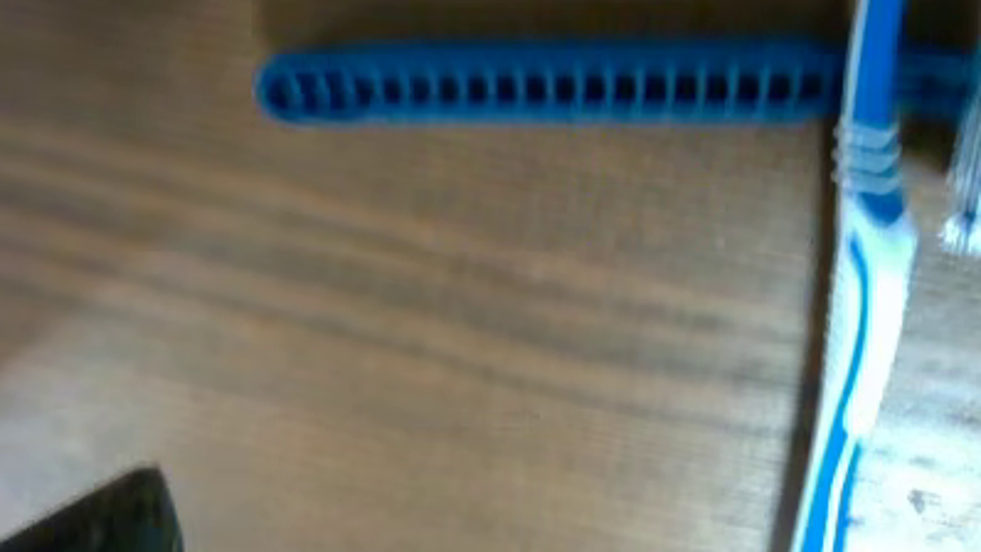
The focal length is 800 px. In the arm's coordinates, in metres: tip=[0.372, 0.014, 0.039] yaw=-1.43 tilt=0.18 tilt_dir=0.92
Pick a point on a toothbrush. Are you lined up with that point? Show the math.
Toothbrush: at (876, 235)
Where the gripper would land: (595, 333)
Offset right in the picture ≈ 0.044 m
Offset up in the picture ≈ 0.021 m
Picture right, in the arm's axes = (cos(yaw), sin(yaw)) = (cos(-1.43), sin(-1.43)) = (0.140, -0.990)
Picture up, in the arm's axes = (-sin(yaw), cos(yaw)) = (0.990, 0.140)
Move = offset right × picture right + offset up × picture up = 0.044 × (0.140, -0.990) + 0.021 × (0.990, 0.140) = (0.027, -0.041) m
New position = tip + move = (0.372, 0.014) + (0.027, -0.041) = (0.399, -0.027) m
Length of the move = √(0.027² + (-0.041)²) = 0.049 m
Lined up (within 0.02 m)? 0.049 ≥ 0.02, so no
